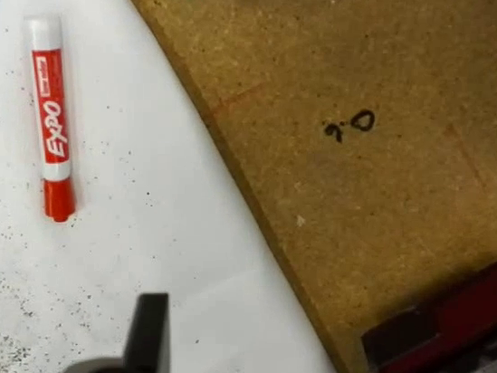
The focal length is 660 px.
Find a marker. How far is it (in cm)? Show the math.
Pixel: (46, 23)
Edges: (42, 15), (62, 221)
Apparent span = sqrt((62 - 42)**2 + (221 - 15)**2) = 207 px
Real span ~ 11.9 cm
Depth = focal length * real span / apparent span = 660 * 11.9 / 207 = 37.9 cm
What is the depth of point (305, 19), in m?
0.366
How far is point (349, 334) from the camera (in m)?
0.453
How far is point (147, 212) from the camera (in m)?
0.412
